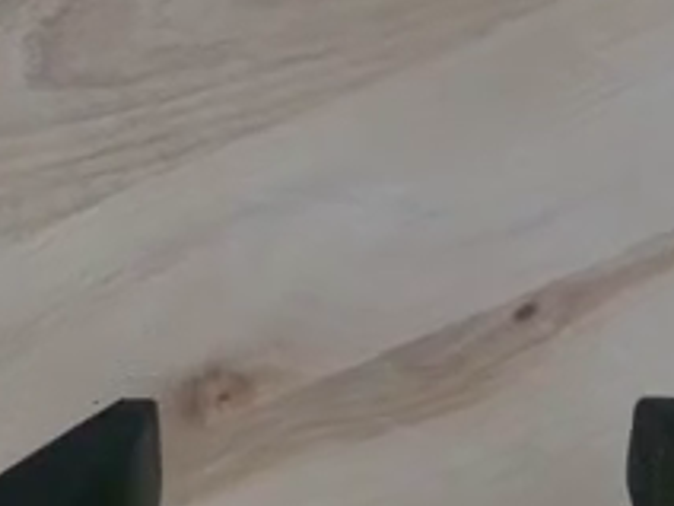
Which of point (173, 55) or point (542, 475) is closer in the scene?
point (542, 475)

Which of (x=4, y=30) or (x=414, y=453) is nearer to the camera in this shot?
(x=414, y=453)

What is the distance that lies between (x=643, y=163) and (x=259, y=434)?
8.2 cm

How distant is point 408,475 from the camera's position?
7.03 inches

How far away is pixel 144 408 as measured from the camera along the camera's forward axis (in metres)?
0.103

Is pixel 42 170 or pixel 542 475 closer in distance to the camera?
pixel 542 475

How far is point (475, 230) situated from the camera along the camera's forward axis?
18.3 cm

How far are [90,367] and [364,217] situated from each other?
0.189 ft

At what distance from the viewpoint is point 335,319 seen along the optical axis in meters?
0.184

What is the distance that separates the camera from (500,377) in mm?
179

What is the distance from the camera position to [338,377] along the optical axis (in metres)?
0.183

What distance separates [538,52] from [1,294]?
0.109m

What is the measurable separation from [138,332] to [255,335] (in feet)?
0.073

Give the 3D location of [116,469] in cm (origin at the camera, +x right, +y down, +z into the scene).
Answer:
(-1.9, 1.8, 8.6)

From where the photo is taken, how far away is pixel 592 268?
179 mm

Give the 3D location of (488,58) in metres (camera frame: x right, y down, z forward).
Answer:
(0.027, -0.035, 0.187)

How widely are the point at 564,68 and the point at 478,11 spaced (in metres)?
0.019

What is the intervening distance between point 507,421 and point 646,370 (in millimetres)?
25

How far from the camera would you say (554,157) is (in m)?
0.183

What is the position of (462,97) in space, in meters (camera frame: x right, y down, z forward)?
(0.022, -0.028, 0.186)

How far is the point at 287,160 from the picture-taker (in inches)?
7.47
